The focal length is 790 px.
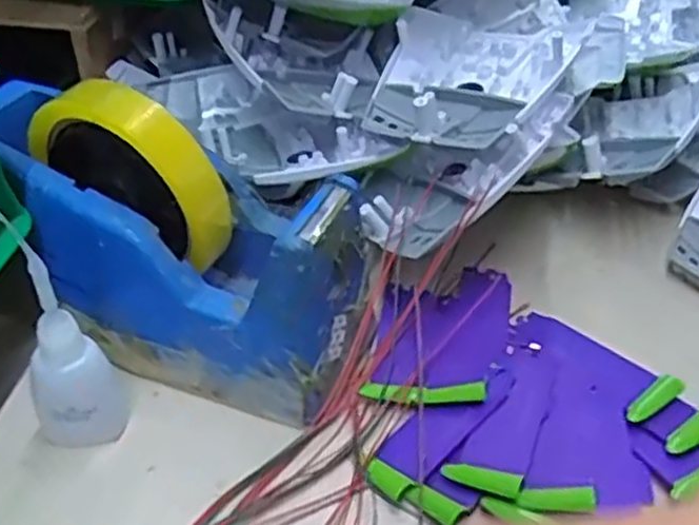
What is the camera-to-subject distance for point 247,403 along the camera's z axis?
1.149ft

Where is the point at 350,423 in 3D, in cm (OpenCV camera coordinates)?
(0.0, 6.9, 34.1)

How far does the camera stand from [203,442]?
34.1 centimetres

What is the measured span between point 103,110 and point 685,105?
32.9 cm

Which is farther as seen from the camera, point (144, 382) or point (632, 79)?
point (632, 79)

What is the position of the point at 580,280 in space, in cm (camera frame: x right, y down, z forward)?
(12.2, 1.0, 42.6)

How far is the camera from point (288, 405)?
339 millimetres

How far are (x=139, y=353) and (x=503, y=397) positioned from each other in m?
0.163

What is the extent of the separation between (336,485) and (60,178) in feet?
0.567

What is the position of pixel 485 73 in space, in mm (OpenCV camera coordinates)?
(71, -98, 415)

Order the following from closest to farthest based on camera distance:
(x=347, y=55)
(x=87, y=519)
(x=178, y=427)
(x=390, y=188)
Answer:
1. (x=87, y=519)
2. (x=178, y=427)
3. (x=390, y=188)
4. (x=347, y=55)

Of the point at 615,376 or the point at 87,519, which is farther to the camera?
the point at 615,376

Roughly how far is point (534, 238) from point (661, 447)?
14.5 cm

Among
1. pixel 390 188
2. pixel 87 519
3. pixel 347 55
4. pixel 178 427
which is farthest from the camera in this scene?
pixel 347 55

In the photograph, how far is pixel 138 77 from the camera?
49.8cm

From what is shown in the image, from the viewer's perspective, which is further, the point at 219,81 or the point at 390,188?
the point at 219,81

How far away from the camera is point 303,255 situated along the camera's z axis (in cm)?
30.0

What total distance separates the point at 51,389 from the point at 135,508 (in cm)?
5.9

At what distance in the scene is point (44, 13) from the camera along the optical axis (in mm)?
458

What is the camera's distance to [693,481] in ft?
1.048

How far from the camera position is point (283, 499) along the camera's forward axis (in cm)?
31.4

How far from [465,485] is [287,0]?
0.250m

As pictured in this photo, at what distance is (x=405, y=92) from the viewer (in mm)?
408
